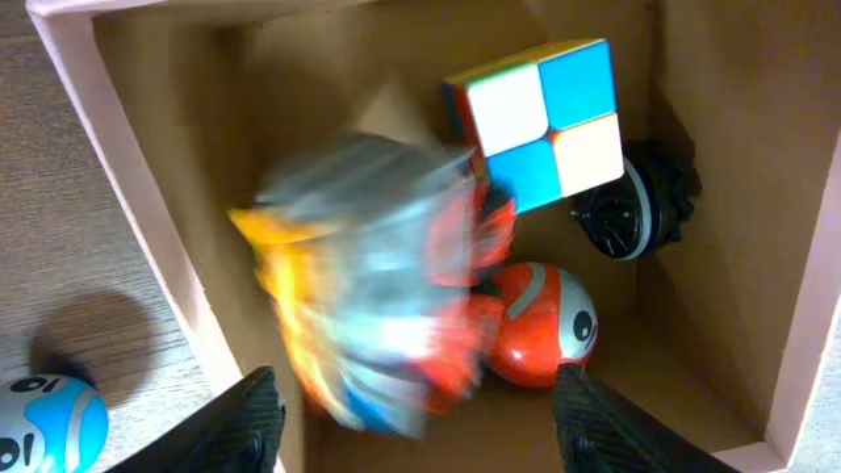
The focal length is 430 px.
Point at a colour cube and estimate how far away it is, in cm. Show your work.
Location: (532, 103)
Endpoints: (476, 148), (614, 99)
Span in pixels = √((614 - 476)² + (148 - 99)²) = 146 px
True span ≈ 5.1 cm
Depth = focal length · true span / span in pixels = 430 · 5.1 / 146 = 15.0 cm
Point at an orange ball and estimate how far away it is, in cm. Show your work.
Location: (547, 334)
Endpoints: (541, 387), (548, 264)
Span in pixels = √((548 - 541)² + (387 - 264)²) = 123 px
True span ≈ 5.6 cm
Depth = focal length · true span / span in pixels = 430 · 5.6 / 123 = 19.6 cm
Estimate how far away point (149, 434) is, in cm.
25.4
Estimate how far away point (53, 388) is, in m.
0.204
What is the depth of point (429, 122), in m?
0.195
